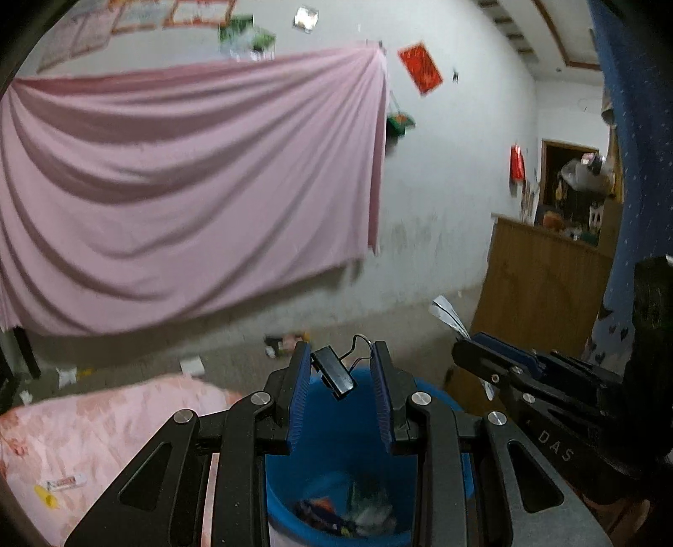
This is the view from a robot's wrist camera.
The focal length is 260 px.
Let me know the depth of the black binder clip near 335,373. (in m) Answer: The black binder clip near 335,373 sits about 0.115 meters away.
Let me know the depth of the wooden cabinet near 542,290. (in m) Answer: The wooden cabinet near 542,290 sits about 0.540 meters away.
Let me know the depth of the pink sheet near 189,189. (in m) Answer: The pink sheet near 189,189 sits about 0.754 meters away.
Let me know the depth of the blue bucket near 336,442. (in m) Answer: The blue bucket near 336,442 sits about 0.389 meters away.
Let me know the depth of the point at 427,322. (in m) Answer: The point at 427,322 sits about 1.500 meters away.
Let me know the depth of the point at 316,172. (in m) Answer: The point at 316,172 sits about 0.973 meters away.
